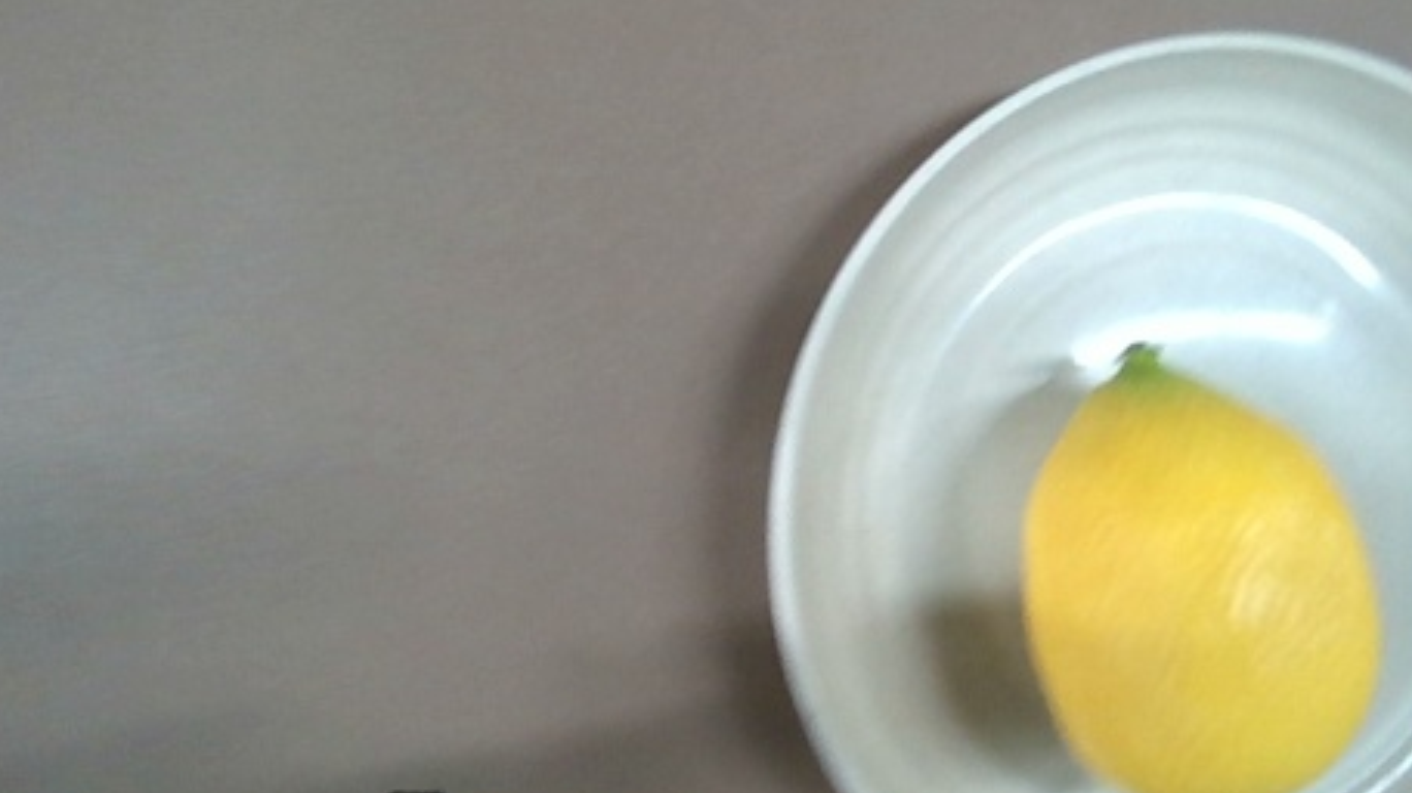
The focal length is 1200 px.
I'm about to grab the lemon @ [1196, 571]. How wide is it?
71 millimetres
Which one is closer to the lens, the cream plate @ [1280, 209] or the lemon @ [1196, 571], in this image?
the lemon
